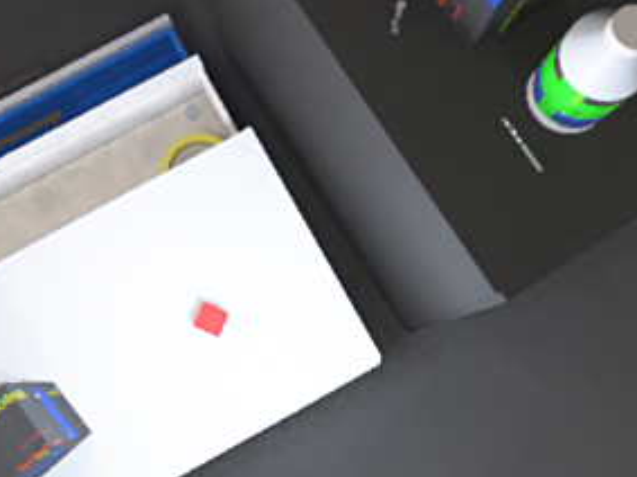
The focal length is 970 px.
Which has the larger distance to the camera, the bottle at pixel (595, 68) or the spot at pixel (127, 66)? spot at pixel (127, 66)
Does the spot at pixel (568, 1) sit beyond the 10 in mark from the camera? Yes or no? yes
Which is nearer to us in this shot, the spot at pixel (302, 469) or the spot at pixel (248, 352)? spot at pixel (248, 352)
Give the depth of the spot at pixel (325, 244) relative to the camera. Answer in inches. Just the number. 51.3
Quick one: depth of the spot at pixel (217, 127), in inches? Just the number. 47.4
